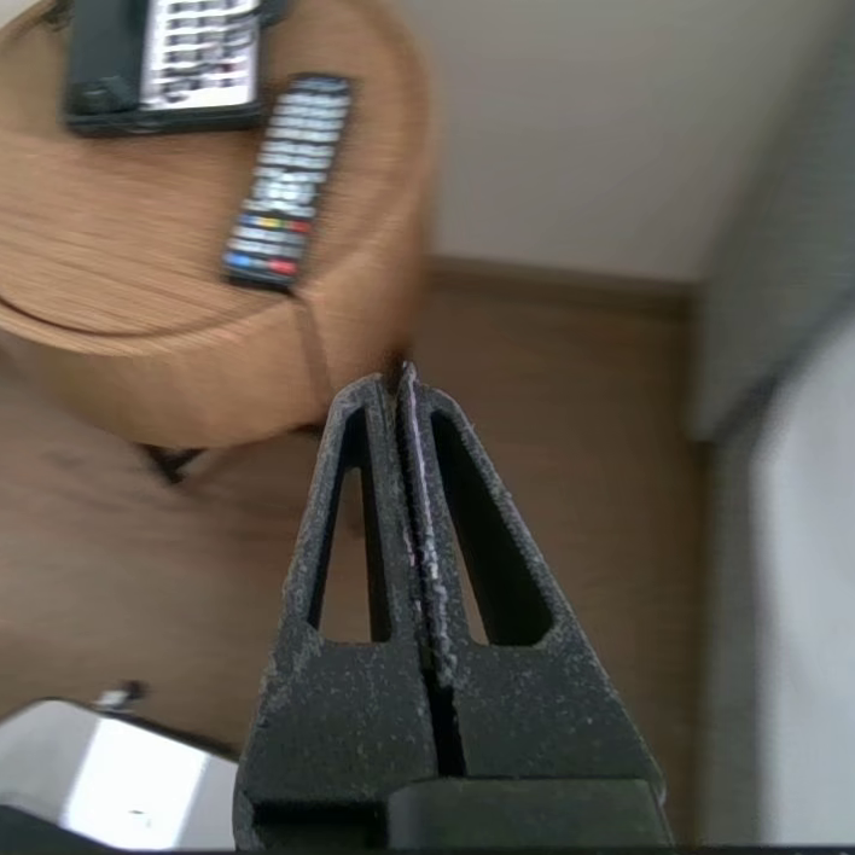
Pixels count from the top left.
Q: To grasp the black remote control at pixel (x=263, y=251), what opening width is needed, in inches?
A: 2.0 in.
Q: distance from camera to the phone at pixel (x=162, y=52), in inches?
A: 22.2 in.
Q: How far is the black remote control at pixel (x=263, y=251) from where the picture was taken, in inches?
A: 20.1 in.
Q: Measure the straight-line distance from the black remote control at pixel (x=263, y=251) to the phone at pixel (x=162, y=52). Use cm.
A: 18.5 cm.
